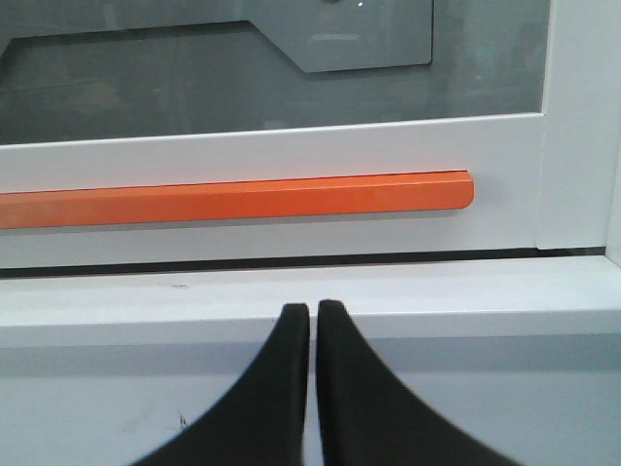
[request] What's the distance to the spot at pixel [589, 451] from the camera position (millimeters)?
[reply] Approximately 381 mm
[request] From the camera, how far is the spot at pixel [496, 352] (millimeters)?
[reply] Approximately 356 mm
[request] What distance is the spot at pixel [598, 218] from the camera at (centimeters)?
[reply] Approximately 37.0 cm
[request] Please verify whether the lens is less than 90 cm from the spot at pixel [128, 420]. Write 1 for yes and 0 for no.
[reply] 1
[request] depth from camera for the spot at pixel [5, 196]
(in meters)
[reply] Approximately 0.376 m
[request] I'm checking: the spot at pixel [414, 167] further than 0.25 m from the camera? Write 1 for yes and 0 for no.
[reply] 1
